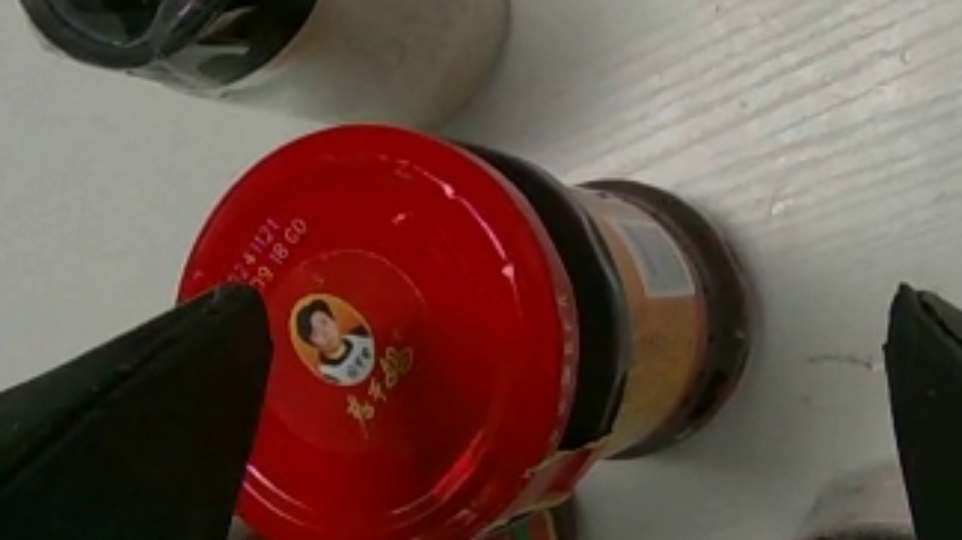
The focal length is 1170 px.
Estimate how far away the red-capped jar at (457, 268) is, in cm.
16.8
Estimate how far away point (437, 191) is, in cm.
16.6
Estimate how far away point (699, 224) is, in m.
0.28
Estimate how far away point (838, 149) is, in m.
0.28
